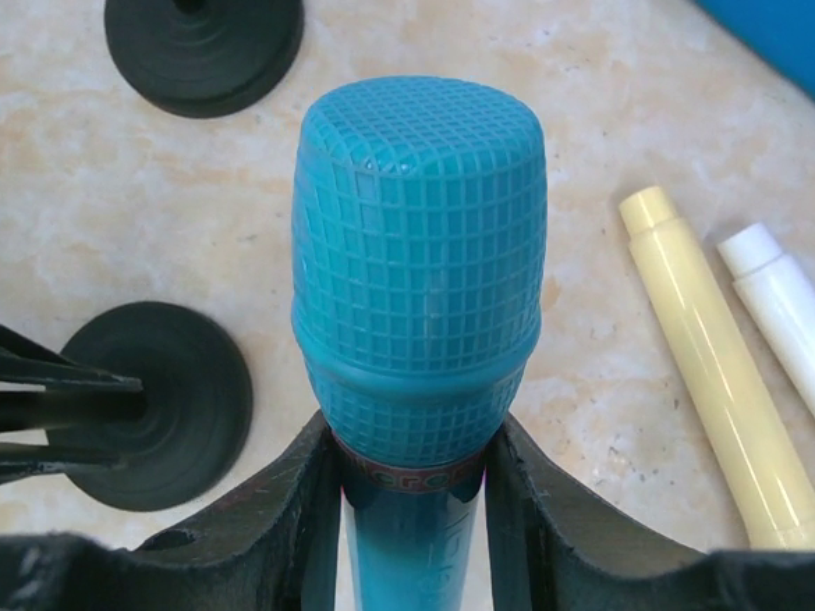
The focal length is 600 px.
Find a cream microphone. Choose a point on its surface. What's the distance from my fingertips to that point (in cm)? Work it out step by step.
Where the fingertips would meet: pixel (420, 421), depth ≈ 14.9 cm
Cream microphone: pixel (786, 521), depth ≈ 27.2 cm
Forward = object depth - fingertip depth = 27.2 - 14.9 = 12.3 cm
Right of the fingertips ≈ 16.3 cm
Down from the fingertips ≈ 6.3 cm
Straight-line distance = sqrt(forward^2 + right^2 + down^2) = sqrt(12.3^2 + 16.3^2 + 6.3^2) = 21.4 cm
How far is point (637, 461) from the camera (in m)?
0.312
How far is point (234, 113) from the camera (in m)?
0.341
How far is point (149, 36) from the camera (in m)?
0.329
